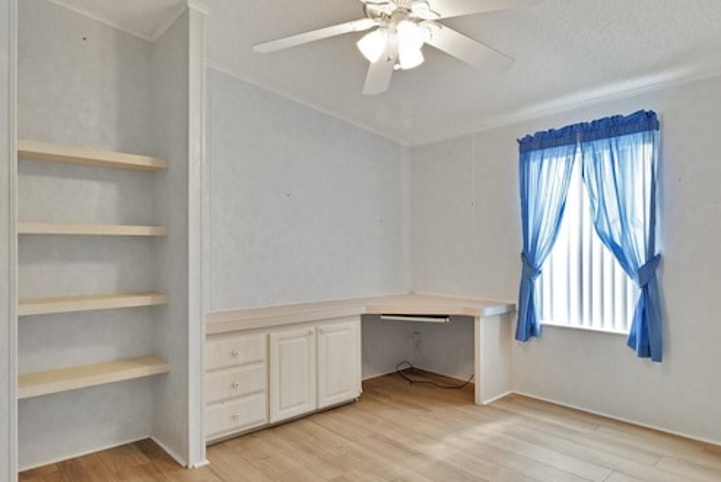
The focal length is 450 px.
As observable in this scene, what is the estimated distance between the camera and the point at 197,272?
2650mm

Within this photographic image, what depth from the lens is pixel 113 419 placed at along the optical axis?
9.67 ft

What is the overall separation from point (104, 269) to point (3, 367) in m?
0.93

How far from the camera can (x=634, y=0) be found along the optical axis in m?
2.14

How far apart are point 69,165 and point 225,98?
114 cm

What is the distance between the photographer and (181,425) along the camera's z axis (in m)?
2.69

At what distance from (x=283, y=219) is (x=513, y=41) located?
214 cm

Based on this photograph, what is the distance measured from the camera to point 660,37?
7.90 feet

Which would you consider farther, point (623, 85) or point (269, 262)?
point (269, 262)

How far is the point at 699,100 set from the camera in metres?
2.75

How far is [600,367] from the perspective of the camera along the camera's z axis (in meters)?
3.20

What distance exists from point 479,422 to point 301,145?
2.61 metres

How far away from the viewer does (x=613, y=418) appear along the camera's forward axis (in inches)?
122

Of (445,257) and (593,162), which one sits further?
(445,257)

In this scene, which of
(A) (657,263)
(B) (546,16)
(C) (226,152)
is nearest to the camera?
(B) (546,16)

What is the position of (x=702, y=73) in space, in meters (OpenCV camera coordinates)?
(2.14, -1.04, 2.71)

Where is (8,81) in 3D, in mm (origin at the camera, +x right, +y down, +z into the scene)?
(-1537, -696, 2152)

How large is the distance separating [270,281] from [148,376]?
109cm

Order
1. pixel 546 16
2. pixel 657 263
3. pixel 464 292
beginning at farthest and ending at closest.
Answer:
pixel 464 292 → pixel 657 263 → pixel 546 16

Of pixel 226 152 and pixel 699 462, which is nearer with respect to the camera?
pixel 699 462

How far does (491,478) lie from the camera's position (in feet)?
7.70

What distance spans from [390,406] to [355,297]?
110 centimetres

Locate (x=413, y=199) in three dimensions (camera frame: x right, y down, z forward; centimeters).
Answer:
(57, -43, 471)
